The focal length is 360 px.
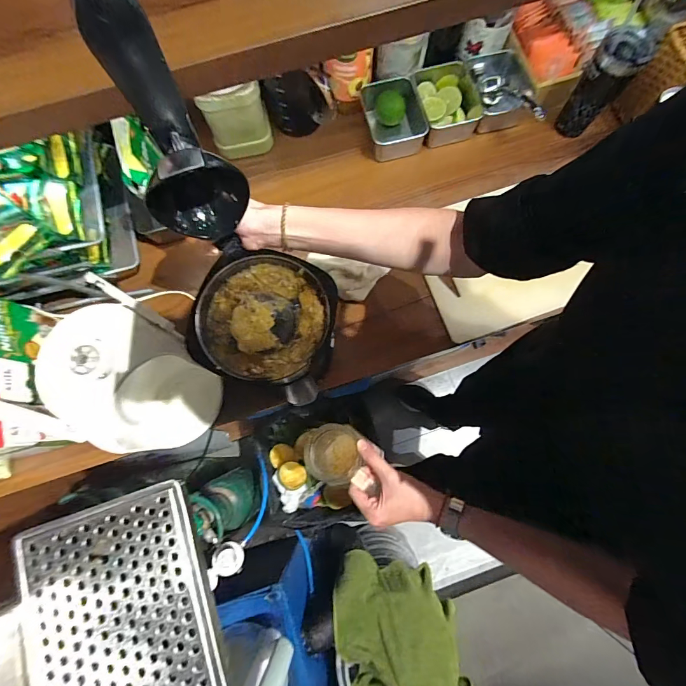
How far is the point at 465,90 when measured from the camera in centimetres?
72.7

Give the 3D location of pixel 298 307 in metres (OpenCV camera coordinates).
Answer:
(-0.056, -0.045, 0.447)

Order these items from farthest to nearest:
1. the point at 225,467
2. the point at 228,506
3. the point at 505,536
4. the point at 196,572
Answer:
the point at 225,467 > the point at 228,506 > the point at 505,536 > the point at 196,572

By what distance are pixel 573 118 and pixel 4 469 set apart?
117.8 centimetres

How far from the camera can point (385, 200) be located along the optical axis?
700 millimetres

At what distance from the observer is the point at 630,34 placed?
1.872 ft

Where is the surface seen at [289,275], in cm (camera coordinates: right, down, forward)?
(-6.7, -8.6, 45.4)

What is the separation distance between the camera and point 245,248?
43.1 centimetres

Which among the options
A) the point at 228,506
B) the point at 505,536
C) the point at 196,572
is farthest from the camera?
the point at 228,506

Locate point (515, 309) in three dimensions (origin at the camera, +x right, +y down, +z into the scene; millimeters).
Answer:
(296, -57, 617)

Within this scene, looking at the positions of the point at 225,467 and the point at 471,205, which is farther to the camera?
the point at 225,467

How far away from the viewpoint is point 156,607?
33.8cm

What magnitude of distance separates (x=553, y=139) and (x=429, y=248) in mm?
544

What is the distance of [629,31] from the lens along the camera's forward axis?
56.8 centimetres

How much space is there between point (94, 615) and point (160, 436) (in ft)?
0.80

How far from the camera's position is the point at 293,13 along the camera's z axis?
1.185 feet

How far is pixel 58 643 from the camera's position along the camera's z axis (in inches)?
12.88

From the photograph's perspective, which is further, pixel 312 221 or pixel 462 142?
pixel 462 142

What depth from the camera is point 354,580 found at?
0.80 metres

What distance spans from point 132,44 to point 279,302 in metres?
0.24

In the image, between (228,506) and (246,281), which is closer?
(246,281)

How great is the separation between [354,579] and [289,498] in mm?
283

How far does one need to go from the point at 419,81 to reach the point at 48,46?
23.85 inches
